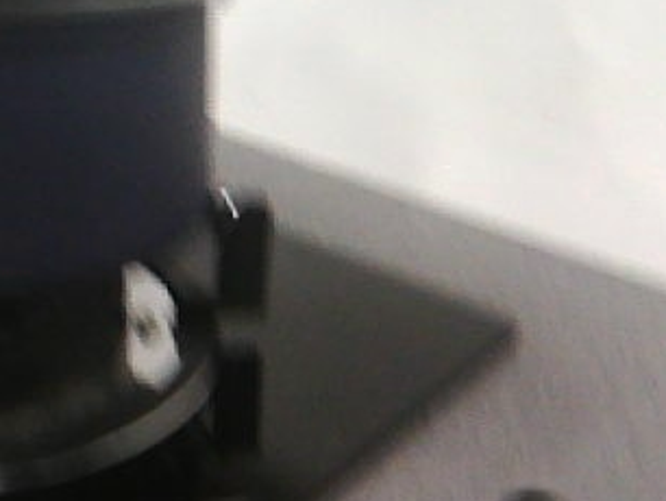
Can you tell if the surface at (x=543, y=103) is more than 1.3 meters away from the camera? No
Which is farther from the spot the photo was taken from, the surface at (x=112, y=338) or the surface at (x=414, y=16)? When the surface at (x=112, y=338) and the surface at (x=414, y=16) are compared by camera distance, the farther is the surface at (x=414, y=16).
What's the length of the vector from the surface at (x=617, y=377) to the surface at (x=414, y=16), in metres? The distance separating the surface at (x=617, y=377) and the surface at (x=414, y=16) is roughly 0.234 meters.
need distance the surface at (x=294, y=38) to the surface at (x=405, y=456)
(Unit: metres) The surface at (x=405, y=456) lies at a distance from the surface at (x=294, y=38) of about 0.312 meters.
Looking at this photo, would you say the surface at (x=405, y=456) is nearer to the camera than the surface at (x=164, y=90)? No
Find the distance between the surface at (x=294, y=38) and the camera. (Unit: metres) The surface at (x=294, y=38) has a depth from the camera of 0.623 meters.
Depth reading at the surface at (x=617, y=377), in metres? The distance between the lens and the surface at (x=617, y=377) is 0.446 meters.
